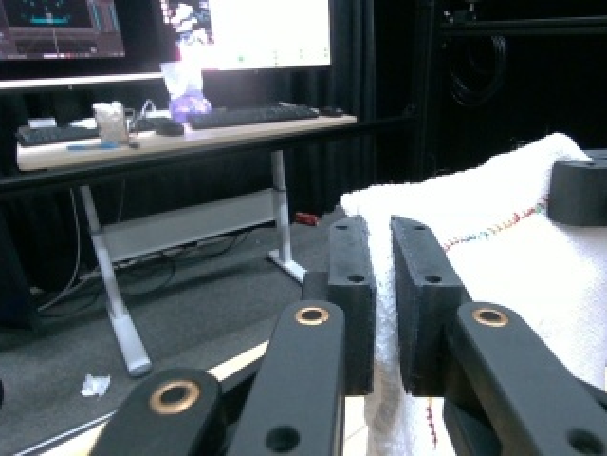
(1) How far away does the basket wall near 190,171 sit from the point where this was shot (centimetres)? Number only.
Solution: no basket wall in this image
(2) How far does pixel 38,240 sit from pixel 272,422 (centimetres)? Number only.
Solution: 202
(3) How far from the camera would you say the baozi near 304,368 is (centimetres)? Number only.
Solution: not found
